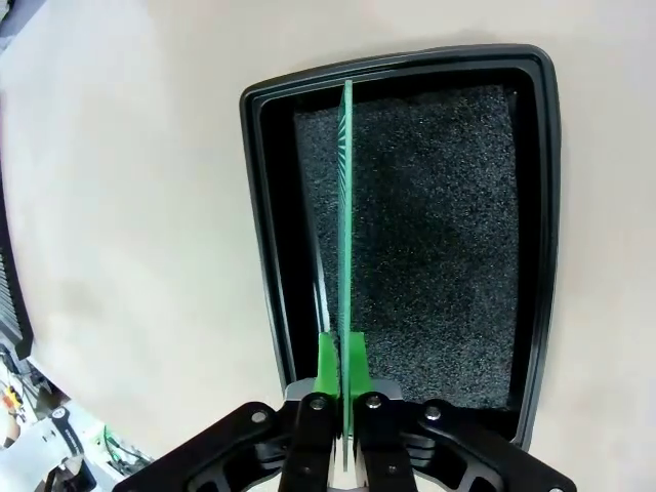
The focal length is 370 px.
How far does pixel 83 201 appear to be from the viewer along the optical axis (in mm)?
308

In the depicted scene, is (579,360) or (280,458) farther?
(579,360)

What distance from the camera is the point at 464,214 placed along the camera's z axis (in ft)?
0.52

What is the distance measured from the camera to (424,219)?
165 millimetres

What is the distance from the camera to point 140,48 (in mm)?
228

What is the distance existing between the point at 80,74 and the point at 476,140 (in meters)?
0.35

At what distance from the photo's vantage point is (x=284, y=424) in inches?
3.96

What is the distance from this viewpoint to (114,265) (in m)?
0.31

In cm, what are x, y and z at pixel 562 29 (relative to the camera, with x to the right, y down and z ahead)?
(10.6, -10.4, 12.2)

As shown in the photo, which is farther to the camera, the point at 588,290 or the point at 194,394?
the point at 194,394

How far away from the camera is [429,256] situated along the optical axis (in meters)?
0.17

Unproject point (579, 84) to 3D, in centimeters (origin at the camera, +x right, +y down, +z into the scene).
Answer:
(11.2, -7.7, 12.7)

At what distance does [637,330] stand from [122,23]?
1.367 ft

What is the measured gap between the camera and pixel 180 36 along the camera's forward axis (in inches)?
8.25

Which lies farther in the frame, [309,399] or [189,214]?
[189,214]

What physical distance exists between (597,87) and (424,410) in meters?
0.15

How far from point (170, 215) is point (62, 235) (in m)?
0.21

